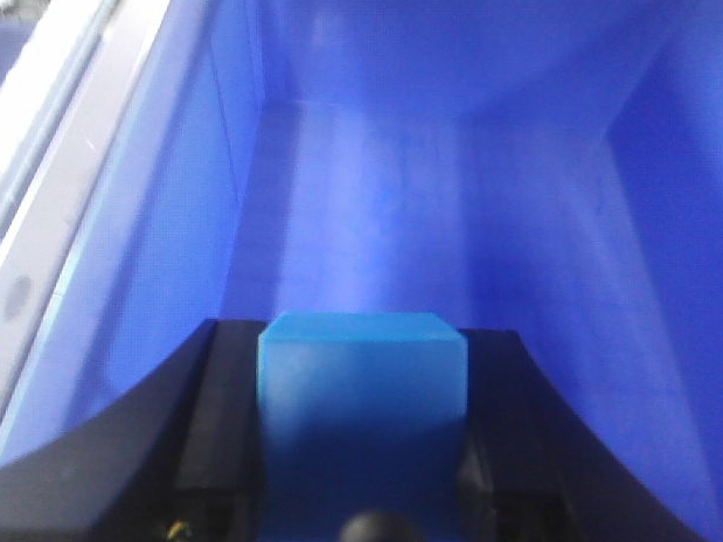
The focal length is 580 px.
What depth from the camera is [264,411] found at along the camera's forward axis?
93 millimetres

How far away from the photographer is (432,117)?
20.08 inches

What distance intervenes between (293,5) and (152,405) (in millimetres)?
412

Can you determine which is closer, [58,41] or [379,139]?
[379,139]

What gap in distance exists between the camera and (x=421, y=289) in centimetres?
41.4

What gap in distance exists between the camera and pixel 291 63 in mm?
471

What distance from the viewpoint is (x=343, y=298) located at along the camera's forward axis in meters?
0.40

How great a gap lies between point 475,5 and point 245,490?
423 millimetres

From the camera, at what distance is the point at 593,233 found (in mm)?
460

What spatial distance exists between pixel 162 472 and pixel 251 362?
28 millimetres

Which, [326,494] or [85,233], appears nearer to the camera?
[326,494]

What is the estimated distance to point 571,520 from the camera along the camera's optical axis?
0.07m

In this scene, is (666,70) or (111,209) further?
(666,70)

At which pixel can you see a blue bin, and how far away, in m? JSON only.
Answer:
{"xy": [148, 280], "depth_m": 0.246}

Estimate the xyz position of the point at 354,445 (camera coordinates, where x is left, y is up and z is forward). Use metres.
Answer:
(0.001, -0.028, 0.094)

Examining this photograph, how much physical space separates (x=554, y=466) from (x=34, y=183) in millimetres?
439

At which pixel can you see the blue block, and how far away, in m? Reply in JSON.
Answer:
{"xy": [360, 409], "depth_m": 0.094}

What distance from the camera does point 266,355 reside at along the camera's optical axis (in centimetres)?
9.2

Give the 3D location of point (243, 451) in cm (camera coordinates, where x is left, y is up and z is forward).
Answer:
(1.7, -2.6, 8.5)
